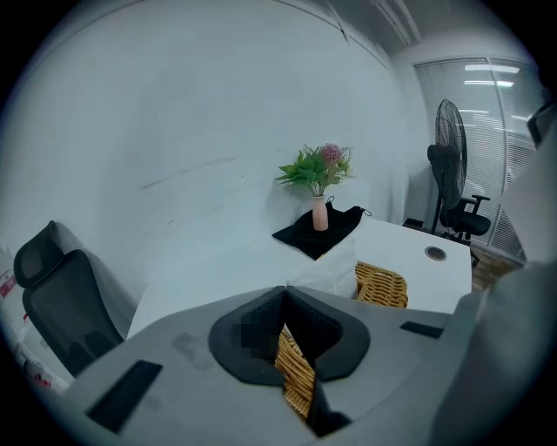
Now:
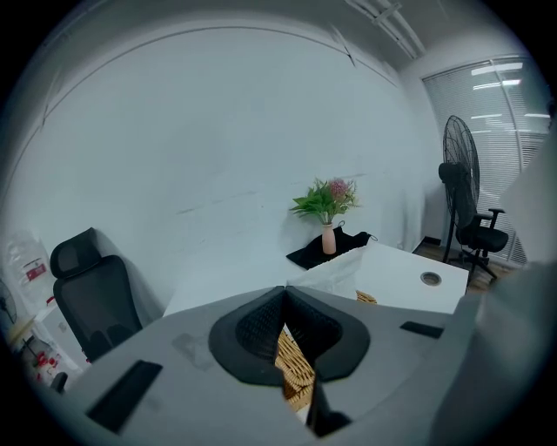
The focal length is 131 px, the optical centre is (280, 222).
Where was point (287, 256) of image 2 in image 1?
[273, 235]
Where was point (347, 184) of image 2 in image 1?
[341, 150]
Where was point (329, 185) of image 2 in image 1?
[321, 150]
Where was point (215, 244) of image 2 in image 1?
[187, 224]
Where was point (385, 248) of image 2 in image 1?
[381, 223]
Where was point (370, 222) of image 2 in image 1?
[358, 199]
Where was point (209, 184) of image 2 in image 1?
[177, 149]
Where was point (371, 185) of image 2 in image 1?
[360, 160]
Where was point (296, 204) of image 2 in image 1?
[283, 172]
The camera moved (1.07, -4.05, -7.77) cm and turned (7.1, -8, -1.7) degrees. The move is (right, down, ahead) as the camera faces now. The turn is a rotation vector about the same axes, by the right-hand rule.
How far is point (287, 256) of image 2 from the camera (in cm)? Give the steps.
Same point in image 1: (273, 235)
Lens distortion: small
Without the rotation = (273, 235) rotated by (-7.1, 8, 1.7) degrees = (291, 252)
Parallax in x = 291 - 287 = 4 px, too small to triangulate
Depth ≈ 57.1 cm
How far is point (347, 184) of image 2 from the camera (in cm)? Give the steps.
Same point in image 1: (341, 150)
Lens distortion: too large to triangulate
Depth ≈ 46.0 cm
